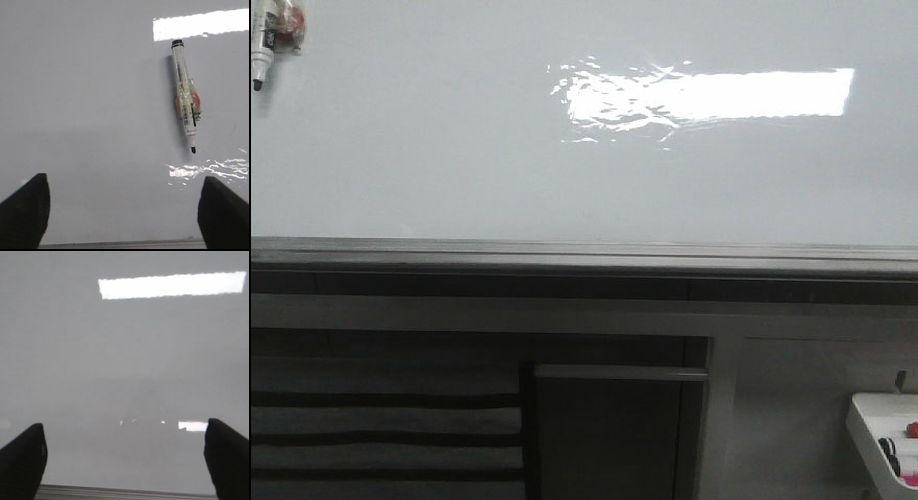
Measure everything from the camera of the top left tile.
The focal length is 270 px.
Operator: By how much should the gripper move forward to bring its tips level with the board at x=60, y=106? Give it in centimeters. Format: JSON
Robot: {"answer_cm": 24.2}
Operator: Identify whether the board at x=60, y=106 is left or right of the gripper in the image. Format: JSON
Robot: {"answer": "left"}
